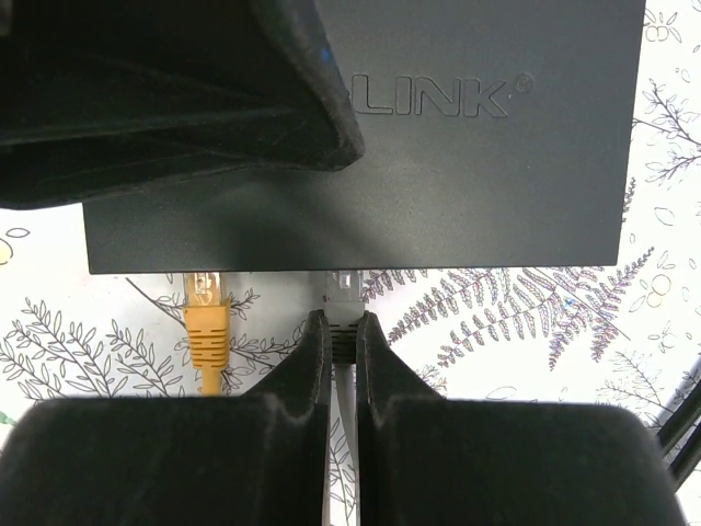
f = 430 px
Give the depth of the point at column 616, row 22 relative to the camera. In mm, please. About 121 mm
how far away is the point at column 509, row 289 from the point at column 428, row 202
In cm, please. About 5.8 cm
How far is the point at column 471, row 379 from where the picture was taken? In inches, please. About 6.5 in
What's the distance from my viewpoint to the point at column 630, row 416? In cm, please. About 3.4 cm
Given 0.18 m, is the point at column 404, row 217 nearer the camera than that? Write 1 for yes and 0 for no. 1
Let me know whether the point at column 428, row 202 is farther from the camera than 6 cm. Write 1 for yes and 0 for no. 1
